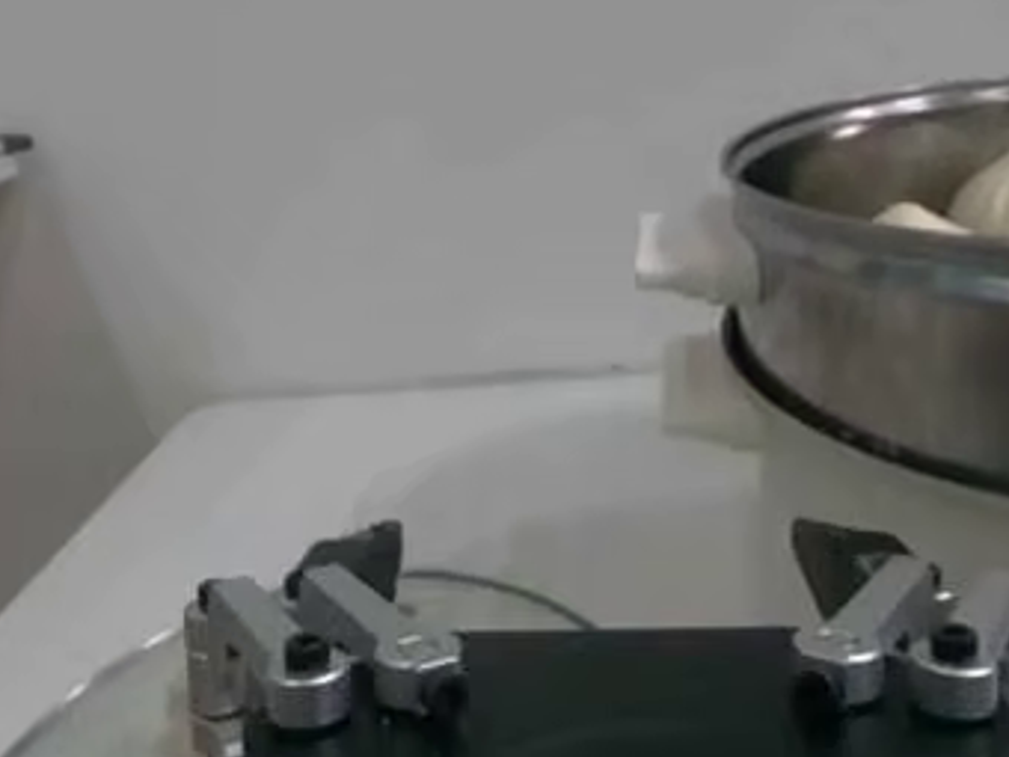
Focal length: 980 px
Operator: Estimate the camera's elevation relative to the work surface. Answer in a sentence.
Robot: It's 303 mm up.
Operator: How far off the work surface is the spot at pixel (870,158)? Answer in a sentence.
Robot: It's 196 mm up.
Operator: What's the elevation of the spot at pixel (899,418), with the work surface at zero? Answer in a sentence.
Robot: It's 162 mm up.
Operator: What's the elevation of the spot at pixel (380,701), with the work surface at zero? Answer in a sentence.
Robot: Its height is 207 mm.
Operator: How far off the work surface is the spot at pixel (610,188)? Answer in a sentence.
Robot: Its height is 140 mm.
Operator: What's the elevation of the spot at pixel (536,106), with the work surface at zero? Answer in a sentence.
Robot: It's 202 mm up.
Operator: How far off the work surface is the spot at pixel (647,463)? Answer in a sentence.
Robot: Its height is 0 mm.
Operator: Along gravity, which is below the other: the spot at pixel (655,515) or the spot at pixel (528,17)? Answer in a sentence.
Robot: It's the spot at pixel (655,515).
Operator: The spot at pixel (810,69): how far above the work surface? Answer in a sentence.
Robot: It's 209 mm up.
